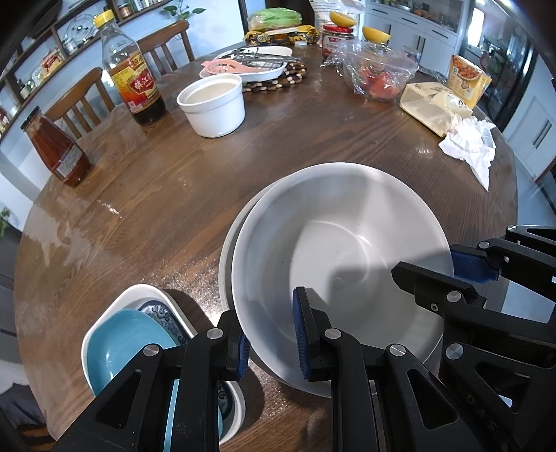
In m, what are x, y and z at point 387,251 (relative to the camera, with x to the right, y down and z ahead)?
(0.074, 0.009, 0.129)

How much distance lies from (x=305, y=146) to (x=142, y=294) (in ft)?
0.74

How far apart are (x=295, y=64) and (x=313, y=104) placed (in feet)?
0.40

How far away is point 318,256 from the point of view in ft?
0.45

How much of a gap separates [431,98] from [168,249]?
38.7 centimetres

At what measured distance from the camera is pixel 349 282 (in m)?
0.13

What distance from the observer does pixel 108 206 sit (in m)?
0.23

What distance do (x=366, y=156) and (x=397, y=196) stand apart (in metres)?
0.13

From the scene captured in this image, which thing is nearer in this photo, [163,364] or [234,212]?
[163,364]

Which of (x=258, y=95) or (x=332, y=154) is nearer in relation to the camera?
(x=332, y=154)

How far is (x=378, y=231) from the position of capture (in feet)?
0.42

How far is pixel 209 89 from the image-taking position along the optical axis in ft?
0.77

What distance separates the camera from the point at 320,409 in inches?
4.96

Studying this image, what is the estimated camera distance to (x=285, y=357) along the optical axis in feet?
0.27

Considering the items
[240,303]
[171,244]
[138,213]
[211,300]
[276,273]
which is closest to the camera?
[240,303]

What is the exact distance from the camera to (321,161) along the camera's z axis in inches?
8.64

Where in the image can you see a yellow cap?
[104,18]

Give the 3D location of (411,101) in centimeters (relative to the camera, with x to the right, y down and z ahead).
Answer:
(20.8, -21.0, 23.1)
